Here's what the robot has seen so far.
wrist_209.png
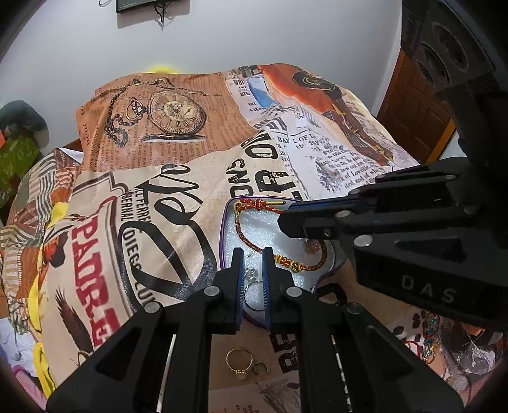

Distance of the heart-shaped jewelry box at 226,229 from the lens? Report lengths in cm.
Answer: 14.9 cm
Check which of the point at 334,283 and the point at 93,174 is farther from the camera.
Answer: the point at 93,174
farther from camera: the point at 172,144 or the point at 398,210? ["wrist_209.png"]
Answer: the point at 172,144
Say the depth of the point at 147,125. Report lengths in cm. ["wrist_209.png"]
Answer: 30.3 cm
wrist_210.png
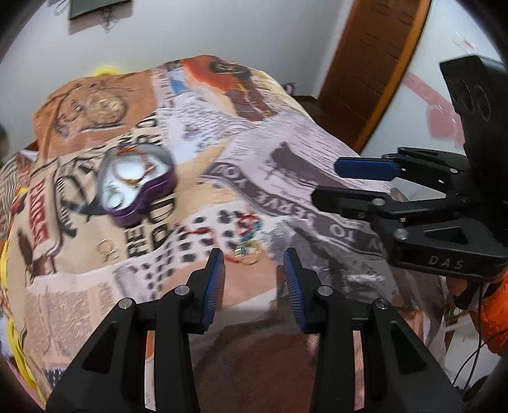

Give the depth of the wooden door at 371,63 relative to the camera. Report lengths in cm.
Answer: 121.0 cm
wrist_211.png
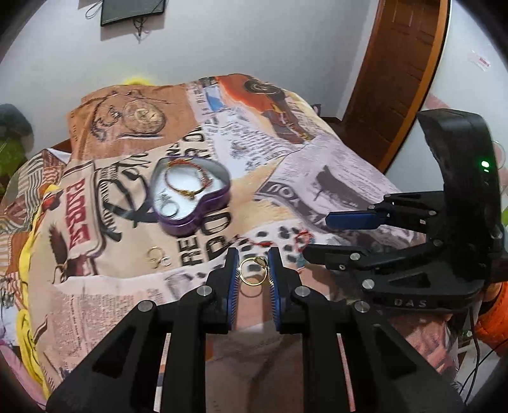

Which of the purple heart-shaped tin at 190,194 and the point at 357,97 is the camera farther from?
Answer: the point at 357,97
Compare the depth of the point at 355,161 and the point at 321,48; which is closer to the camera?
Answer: the point at 355,161
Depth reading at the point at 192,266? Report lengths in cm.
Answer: 18.5 cm
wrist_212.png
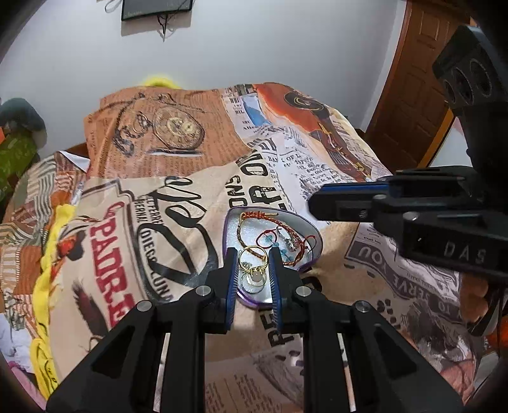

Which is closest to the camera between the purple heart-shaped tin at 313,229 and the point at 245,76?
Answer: the purple heart-shaped tin at 313,229
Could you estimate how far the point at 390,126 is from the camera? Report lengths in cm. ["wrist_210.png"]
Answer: 90.7 cm
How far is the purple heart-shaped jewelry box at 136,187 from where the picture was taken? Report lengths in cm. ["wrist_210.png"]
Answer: 18.3 cm
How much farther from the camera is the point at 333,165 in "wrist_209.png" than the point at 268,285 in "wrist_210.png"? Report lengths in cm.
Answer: 9.2 cm
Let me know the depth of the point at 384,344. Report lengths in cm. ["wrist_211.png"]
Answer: 4.4 cm
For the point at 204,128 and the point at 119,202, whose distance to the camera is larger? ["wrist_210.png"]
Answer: the point at 204,128
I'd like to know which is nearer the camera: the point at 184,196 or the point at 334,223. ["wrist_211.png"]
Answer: the point at 334,223
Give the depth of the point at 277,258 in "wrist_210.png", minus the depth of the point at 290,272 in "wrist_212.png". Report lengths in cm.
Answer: 5.7 cm
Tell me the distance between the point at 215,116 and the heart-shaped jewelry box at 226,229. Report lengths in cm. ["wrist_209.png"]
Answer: 33.9 cm
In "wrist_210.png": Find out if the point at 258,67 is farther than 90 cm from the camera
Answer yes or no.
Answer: yes
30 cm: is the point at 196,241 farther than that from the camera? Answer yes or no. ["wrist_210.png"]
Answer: no
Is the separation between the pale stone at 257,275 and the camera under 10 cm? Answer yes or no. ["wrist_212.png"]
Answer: no
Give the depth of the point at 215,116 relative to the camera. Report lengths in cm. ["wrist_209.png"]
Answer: 40.2 cm
